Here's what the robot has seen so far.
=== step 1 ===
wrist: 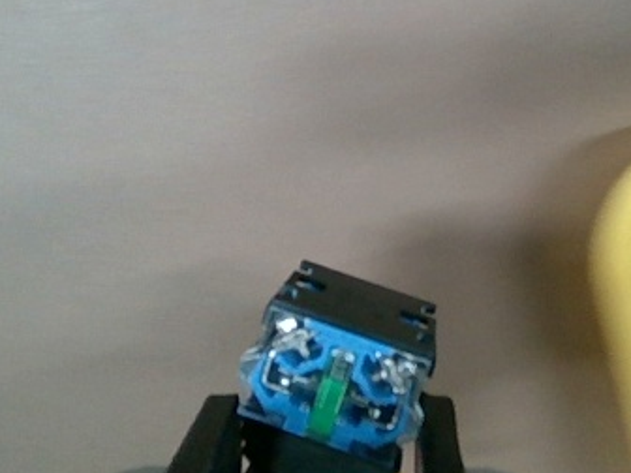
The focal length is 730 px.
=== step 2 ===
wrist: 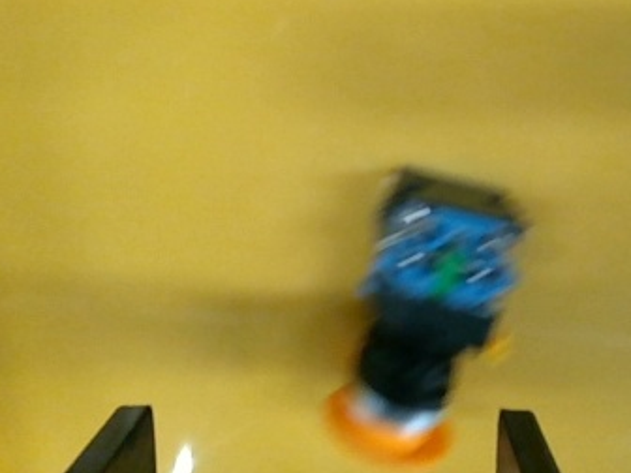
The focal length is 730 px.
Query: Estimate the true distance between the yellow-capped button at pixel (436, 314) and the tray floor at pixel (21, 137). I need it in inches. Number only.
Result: 5
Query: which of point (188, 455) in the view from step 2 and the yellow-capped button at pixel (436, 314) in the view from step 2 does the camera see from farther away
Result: point (188, 455) in the view from step 2
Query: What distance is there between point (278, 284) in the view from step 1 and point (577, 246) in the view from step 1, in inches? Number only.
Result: 4
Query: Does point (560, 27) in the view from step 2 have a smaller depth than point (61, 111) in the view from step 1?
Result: Yes
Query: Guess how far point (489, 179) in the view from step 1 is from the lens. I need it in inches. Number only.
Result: 8
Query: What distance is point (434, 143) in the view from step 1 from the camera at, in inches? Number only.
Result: 8
